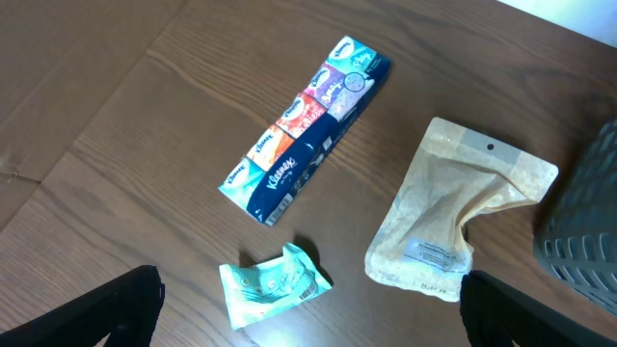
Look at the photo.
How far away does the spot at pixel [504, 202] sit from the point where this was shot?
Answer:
~0.351m
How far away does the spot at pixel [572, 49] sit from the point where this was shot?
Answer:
~0.443m
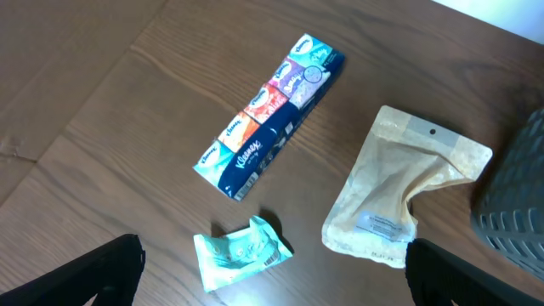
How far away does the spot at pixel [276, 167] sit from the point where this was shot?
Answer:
~0.431m
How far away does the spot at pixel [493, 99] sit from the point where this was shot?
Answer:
~0.424m
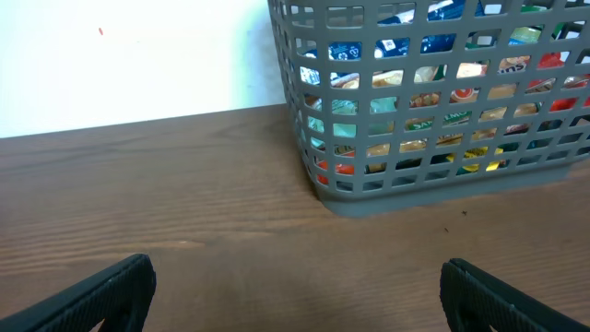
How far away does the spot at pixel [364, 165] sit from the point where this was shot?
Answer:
~0.285m
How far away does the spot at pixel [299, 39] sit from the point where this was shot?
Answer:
~0.250m
